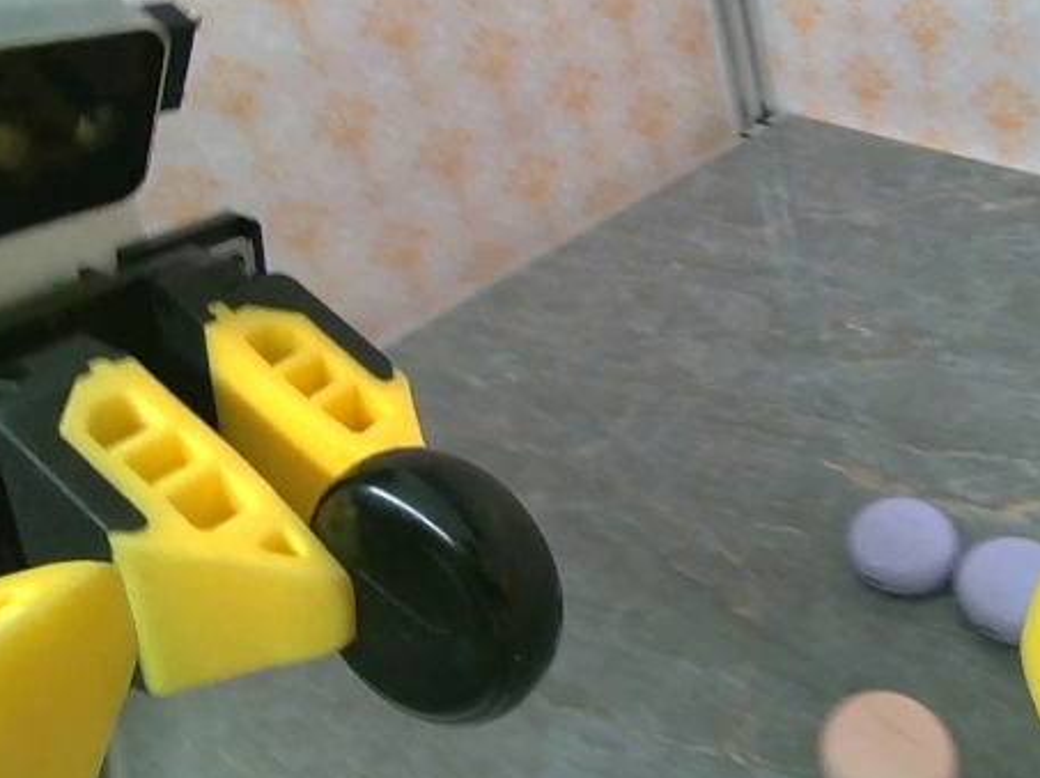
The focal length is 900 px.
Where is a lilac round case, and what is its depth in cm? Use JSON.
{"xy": [901, 538], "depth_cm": 41.5}
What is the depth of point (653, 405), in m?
0.574
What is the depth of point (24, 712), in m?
0.076
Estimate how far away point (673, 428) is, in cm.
55.1
